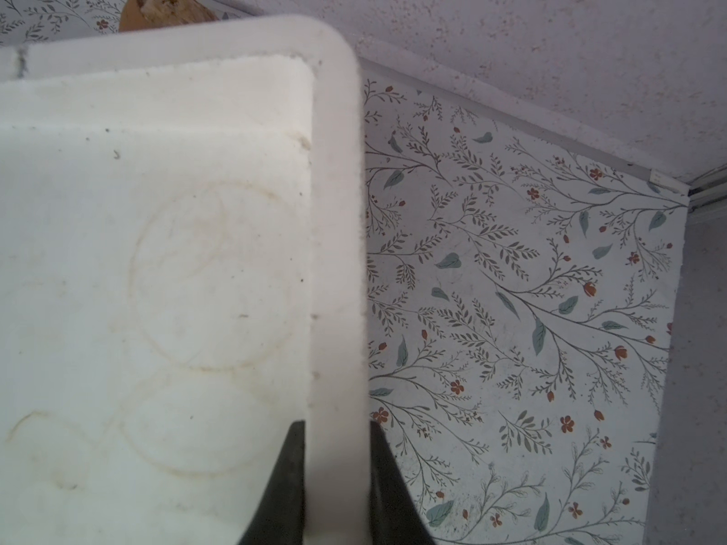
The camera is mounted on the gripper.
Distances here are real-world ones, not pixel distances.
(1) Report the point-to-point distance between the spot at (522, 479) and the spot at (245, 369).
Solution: 36.7 centimetres
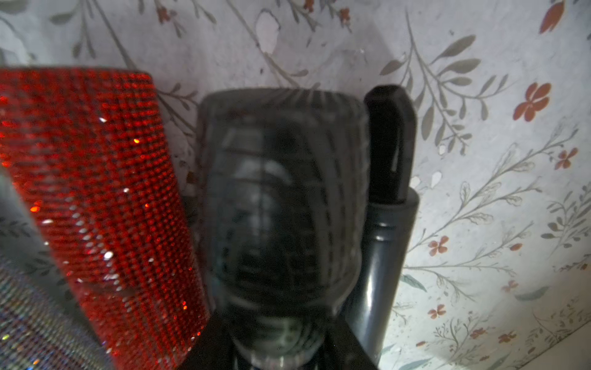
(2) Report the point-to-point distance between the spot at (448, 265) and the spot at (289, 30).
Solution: 15.5 centimetres
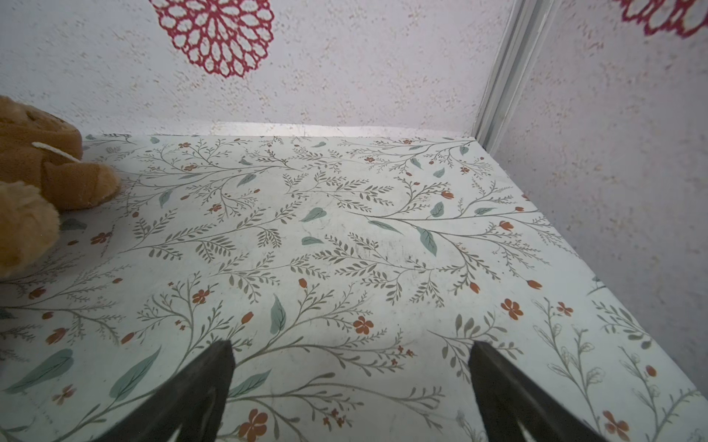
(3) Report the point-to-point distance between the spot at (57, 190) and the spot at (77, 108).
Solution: 27.3 centimetres
